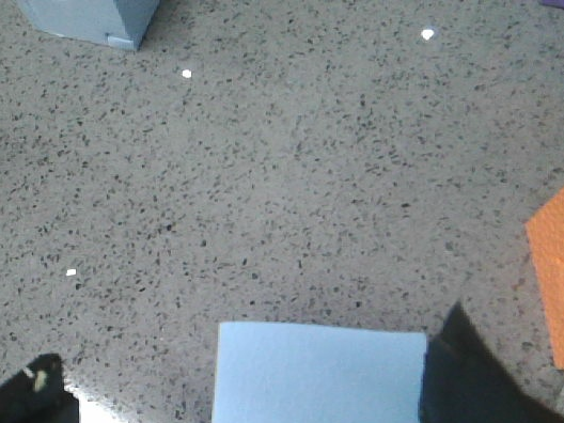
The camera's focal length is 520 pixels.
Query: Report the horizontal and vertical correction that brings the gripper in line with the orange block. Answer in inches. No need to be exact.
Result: Jog 4in right and 0in up.
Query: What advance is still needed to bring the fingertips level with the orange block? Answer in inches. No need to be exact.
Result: Something like 3in.
